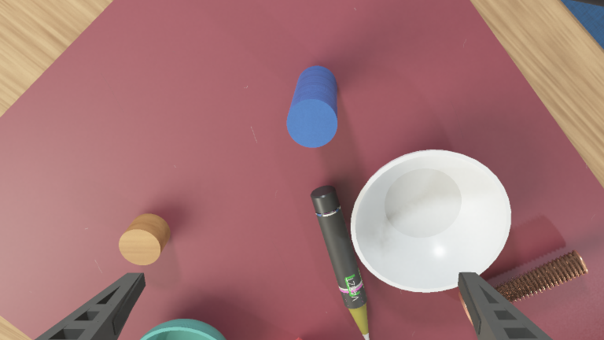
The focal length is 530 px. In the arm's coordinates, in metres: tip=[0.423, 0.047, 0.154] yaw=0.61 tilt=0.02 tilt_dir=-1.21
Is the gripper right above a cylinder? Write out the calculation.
Cylinder: at (314, 108)
Where the gripper would land: (318, 112)
Offset right in the picture ~ 0.001 m
Offset up in the picture ~ 0.027 m
Picture right, in the arm's axes = (cos(yaw), sin(yaw)) = (cos(0.61), sin(0.61)) = (0.820, 0.573)
Picture up, in the arm's axes = (-sin(yaw), cos(yaw)) = (-0.573, 0.820)
Move = offset right * picture right + offset up * picture up = 0.001 * (0.820, 0.573) + 0.027 * (-0.573, 0.820) = (-0.015, 0.023) m
Target = tip + move = (0.423, 0.047) + (-0.015, 0.023) = (0.408, 0.070) m
Distance to move = sqrt((-0.015)**2 + 0.023**2) = 0.027 m
Lined up (within 0.02 m)? 0.027 >= 0.02, so no
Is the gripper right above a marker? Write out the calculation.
Marker: at (341, 254)
Where the gripper would land: (318, 112)
Offset right in the picture ~ 0.016 m
Offset up in the picture ~ -0.101 m
Picture right, in the arm's axes = (cos(yaw), sin(yaw)) = (cos(0.61), sin(0.61)) = (0.820, 0.573)
Picture up, in the arm's axes = (-sin(yaw), cos(yaw)) = (-0.573, 0.820)
Move = offset right * picture right + offset up * picture up = 0.016 * (0.820, 0.573) + (-0.101) * (-0.573, 0.820) = (0.071, -0.074) m
Target = tip + move = (0.423, 0.047) + (0.071, -0.074) = (0.494, -0.027) m
Distance to move = sqrt(0.071**2 + (-0.074)**2) = 0.103 m
Lined up (within 0.02 m)? 0.103 >= 0.02, so no
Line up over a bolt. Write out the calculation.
Bolt: at (541, 278)
Where the gripper would land: (318, 112)
Offset right in the picture ~ 0.163 m
Offset up in the picture ~ -0.119 m
Picture right, in the arm's axes = (cos(yaw), sin(yaw)) = (cos(0.61), sin(0.61)) = (0.820, 0.573)
Picture up, in the arm's axes = (-sin(yaw), cos(yaw)) = (-0.573, 0.820)
Move = offset right * picture right + offset up * picture up = 0.163 * (0.820, 0.573) + (-0.119) * (-0.573, 0.820) = (0.202, -0.004) m
Target = tip + move = (0.423, 0.047) + (0.202, -0.004) = (0.625, 0.043) m
Distance to move = sqrt(0.202**2 + (-0.004)**2) = 0.202 m
Lined up already (within 0.02 m)? 0.202 >= 0.02, so no
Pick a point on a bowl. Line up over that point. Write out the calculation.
Bowl: at (430, 220)
Where the gripper would land: (318, 112)
Offset right in the picture ~ 0.082 m
Offset up in the picture ~ -0.080 m
Picture right, in the arm's axes = (cos(yaw), sin(yaw)) = (cos(0.61), sin(0.61)) = (0.820, 0.573)
Picture up, in the arm's axes = (-sin(yaw), cos(yaw)) = (-0.573, 0.820)
Move = offset right * picture right + offset up * picture up = 0.082 * (0.820, 0.573) + (-0.080) * (-0.573, 0.820) = (0.113, -0.019) m
Target = tip + move = (0.423, 0.047) + (0.113, -0.019) = (0.536, 0.028) m
Distance to move = sqrt(0.113**2 + (-0.019)**2) = 0.115 m
Lined up already (within 0.02 m)? 0.115 >= 0.02, so no
